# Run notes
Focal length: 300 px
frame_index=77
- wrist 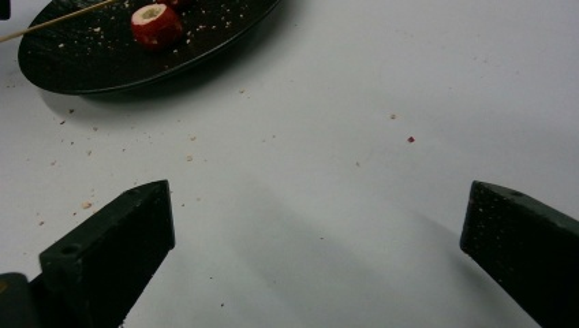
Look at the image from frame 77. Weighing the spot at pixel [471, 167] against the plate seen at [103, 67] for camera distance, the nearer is the spot at pixel [471, 167].
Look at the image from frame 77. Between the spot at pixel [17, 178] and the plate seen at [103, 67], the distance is 8.3 cm.
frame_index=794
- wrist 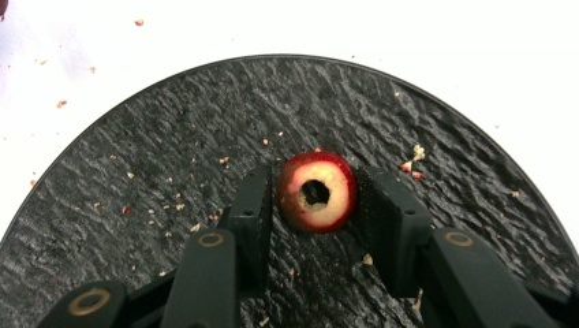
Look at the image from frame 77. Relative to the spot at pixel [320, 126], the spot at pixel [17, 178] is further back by 2.3 cm.
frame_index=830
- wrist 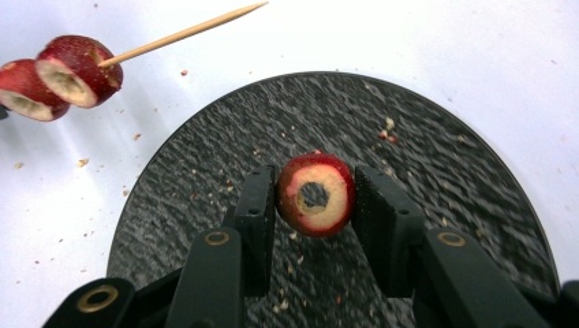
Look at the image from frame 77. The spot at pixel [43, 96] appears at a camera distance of 21.2 cm.
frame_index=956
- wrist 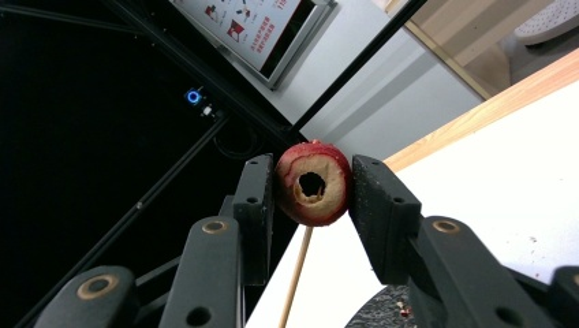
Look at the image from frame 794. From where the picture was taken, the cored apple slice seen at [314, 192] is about 8.8 cm away.
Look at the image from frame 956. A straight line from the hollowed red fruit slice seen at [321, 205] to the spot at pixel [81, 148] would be 140.2 cm long.
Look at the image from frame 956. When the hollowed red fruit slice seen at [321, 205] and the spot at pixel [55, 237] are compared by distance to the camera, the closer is the hollowed red fruit slice seen at [321, 205].
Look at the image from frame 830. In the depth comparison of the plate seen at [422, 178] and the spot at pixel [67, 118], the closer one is the plate seen at [422, 178].
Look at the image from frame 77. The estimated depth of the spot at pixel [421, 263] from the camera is 10.3 cm.
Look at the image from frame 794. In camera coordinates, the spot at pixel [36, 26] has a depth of 14.7 cm.
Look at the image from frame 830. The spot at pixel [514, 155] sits 15.9 cm from the camera.
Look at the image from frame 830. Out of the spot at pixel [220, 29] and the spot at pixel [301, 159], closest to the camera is the spot at pixel [301, 159].
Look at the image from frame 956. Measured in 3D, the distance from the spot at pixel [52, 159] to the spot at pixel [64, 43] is 55.7 cm.
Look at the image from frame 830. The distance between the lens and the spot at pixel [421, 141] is 15.1 cm.
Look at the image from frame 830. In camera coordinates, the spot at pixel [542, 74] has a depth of 16.8 cm.
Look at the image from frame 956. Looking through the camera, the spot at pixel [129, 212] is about 120.2 cm away.
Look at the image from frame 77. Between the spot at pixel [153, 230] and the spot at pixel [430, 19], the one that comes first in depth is the spot at pixel [153, 230].
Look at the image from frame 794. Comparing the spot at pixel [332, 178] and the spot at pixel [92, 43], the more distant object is the spot at pixel [92, 43].
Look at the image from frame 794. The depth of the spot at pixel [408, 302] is 10.7 cm.
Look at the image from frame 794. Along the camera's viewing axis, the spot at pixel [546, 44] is 13.1 cm out.
